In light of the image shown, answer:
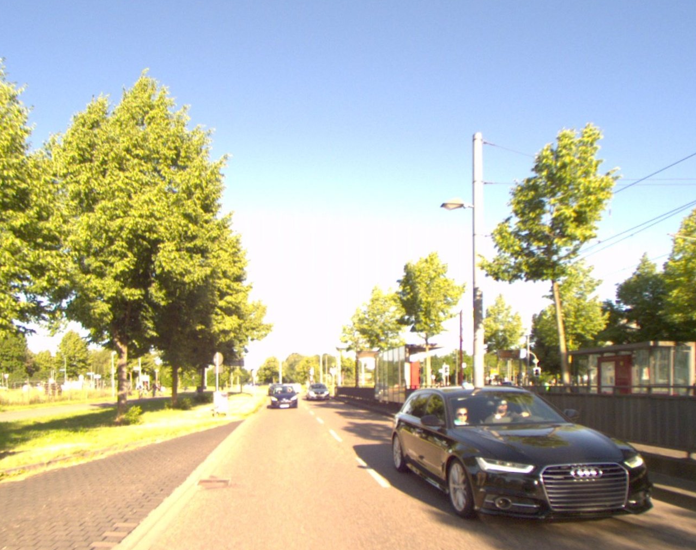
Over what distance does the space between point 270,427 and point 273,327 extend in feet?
104

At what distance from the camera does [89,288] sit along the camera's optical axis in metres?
15.8

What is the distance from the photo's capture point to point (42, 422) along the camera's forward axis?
18.3 m

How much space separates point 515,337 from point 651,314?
34.3 feet

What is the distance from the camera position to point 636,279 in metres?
45.4

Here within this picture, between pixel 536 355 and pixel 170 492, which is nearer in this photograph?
pixel 170 492

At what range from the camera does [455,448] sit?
613cm

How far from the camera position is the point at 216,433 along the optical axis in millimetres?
15218

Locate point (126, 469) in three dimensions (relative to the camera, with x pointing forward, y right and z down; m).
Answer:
(8.67, -4.35, 3.69)

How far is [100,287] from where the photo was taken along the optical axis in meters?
15.9

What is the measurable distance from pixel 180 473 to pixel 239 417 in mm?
13507

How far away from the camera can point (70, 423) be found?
18.6 meters

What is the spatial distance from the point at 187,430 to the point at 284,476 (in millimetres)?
8214

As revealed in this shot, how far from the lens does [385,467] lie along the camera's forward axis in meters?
9.01

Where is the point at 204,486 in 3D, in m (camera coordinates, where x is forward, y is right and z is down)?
(7.73, -2.48, 3.55)

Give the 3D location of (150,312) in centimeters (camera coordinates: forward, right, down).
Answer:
(1939, -804, 141)

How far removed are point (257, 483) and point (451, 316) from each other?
47.0 feet

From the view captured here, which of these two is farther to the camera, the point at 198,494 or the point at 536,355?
the point at 536,355

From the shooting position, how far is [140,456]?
10.2m

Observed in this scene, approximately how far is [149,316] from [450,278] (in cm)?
1256

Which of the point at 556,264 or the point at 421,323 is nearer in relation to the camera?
the point at 556,264

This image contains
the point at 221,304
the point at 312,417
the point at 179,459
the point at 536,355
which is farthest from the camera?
the point at 536,355

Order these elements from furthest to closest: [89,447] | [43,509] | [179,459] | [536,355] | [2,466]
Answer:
1. [536,355]
2. [89,447]
3. [179,459]
4. [2,466]
5. [43,509]
